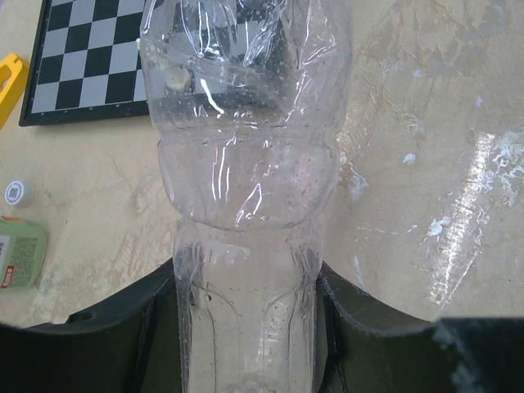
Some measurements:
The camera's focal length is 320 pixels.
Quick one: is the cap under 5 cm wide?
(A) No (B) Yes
B

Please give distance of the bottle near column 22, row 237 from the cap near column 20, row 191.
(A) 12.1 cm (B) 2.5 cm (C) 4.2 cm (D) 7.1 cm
D

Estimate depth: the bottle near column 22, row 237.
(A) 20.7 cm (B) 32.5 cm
B

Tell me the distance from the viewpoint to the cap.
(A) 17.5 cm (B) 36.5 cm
B

